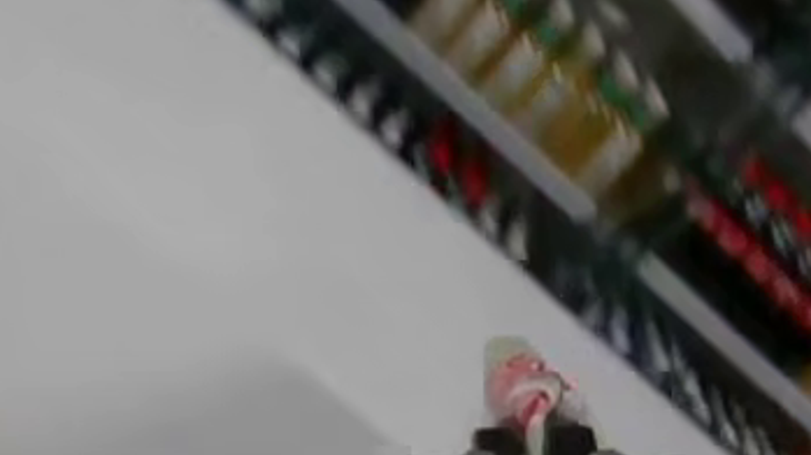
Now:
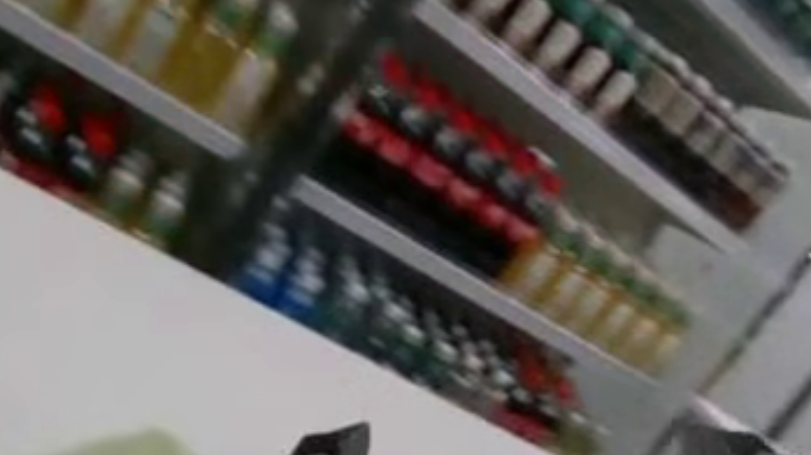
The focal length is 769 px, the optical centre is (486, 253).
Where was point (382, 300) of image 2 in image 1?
[678, 370]
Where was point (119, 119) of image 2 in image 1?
[485, 161]
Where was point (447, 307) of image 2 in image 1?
[732, 388]
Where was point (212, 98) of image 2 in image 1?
[579, 164]
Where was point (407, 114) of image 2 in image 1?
[751, 207]
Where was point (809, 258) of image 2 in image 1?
out of view
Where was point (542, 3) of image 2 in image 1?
out of view
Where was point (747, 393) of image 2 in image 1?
out of view
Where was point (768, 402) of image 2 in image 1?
out of view
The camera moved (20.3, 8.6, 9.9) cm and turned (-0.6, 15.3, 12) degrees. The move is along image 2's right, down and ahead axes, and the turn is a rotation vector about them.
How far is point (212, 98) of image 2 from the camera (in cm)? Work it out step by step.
In image 1: (579, 164)
Lens distortion: small
Without the rotation = (579, 164) rotated by (0.6, -15.3, -12) degrees = (352, 159)
Disparity in x = 352 − 212 = 140 px
Pixels from centre = 352 − 486 = -134 px
Depth = (focal length × move right − pixels from centre × move ahead) / disparity = (769 × 20.3 − (-134) × 9.9) / 140 = (15610.7 − (-1326.6)) / 140 = 16937.3 / 140 = 121.0 cm
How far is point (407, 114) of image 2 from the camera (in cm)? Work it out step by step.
In image 1: (751, 207)
Lens distortion: small
Without the rotation = (751, 207) rotated by (0.6, -15.3, -12) degrees = (522, 171)
Disparity in x = 522 − 407 = 115 px
Pixels from centre = 522 − 486 = 36 px
Depth = (focal length × move right − pixels from centre × move ahead) / disparity = (769 × 20.3 − 36 × 9.9) / 115 = (15610.7 − 356.4) / 115 = 15254.3 / 115 = 132.6 cm
